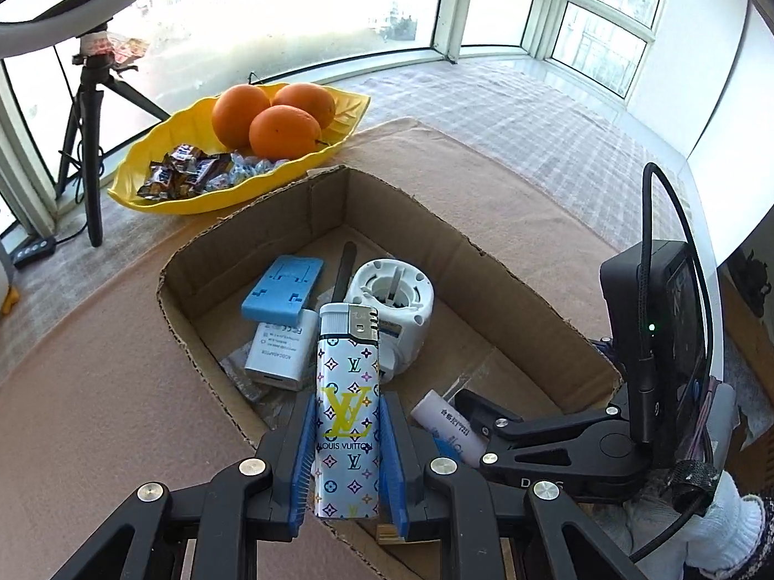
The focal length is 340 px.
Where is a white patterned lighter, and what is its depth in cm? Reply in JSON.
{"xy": [348, 410], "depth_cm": 11.3}
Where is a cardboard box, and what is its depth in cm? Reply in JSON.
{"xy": [470, 256], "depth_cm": 21.1}
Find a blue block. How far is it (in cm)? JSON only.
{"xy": [284, 289], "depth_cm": 21.6}
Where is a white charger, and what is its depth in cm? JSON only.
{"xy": [280, 353], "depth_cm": 19.2}
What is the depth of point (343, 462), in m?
0.107
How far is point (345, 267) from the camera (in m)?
0.255
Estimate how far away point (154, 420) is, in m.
0.195
